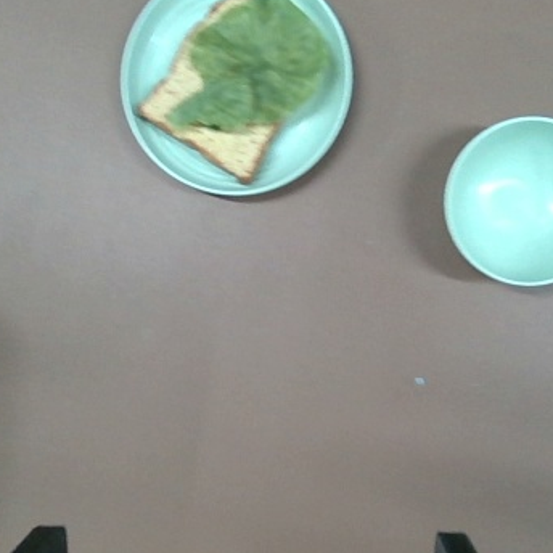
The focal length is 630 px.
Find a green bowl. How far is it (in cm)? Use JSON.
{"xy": [531, 200], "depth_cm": 54.4}
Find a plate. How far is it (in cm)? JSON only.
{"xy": [155, 63], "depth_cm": 55.4}
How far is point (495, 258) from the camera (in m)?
0.54
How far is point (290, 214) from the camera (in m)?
0.57
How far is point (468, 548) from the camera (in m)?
0.14
